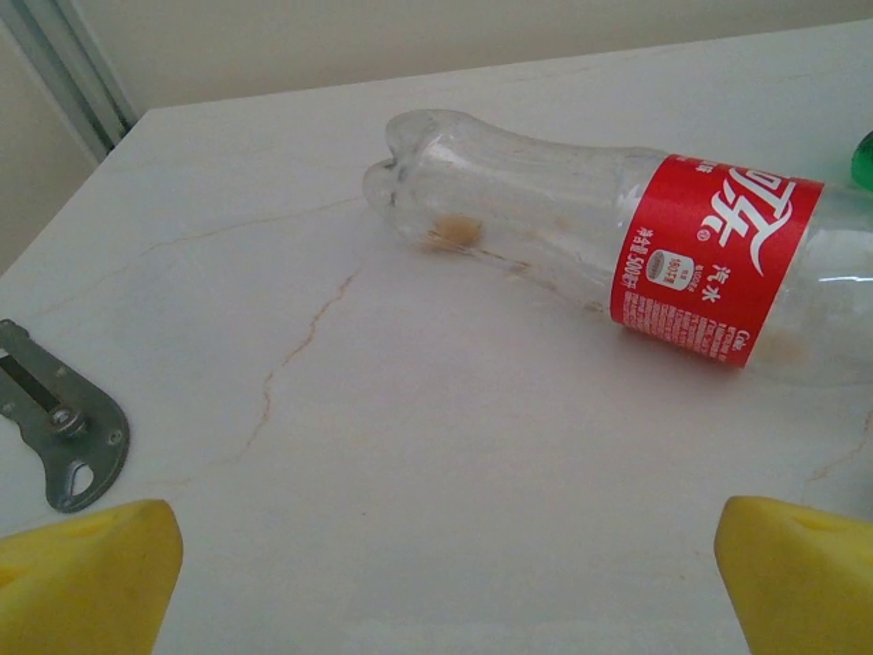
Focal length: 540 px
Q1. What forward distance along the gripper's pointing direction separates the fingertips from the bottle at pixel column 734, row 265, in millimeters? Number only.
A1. 76

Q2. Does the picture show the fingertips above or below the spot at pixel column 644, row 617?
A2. above

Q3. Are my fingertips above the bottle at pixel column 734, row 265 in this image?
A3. no

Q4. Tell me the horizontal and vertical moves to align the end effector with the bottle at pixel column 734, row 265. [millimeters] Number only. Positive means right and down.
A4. +83, -22

